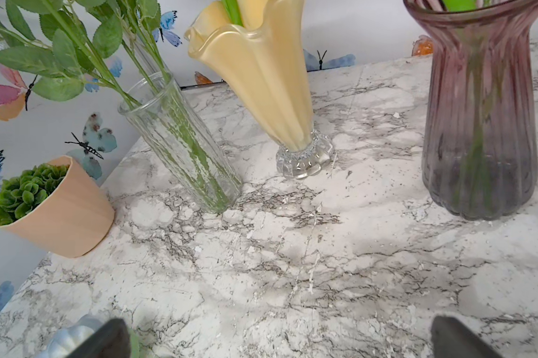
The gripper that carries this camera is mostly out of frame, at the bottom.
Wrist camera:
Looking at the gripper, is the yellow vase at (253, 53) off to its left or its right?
left
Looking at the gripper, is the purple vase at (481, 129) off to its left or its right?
right
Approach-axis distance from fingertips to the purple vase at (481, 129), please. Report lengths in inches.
about 7 inches
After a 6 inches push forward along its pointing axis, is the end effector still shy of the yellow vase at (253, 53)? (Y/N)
Y
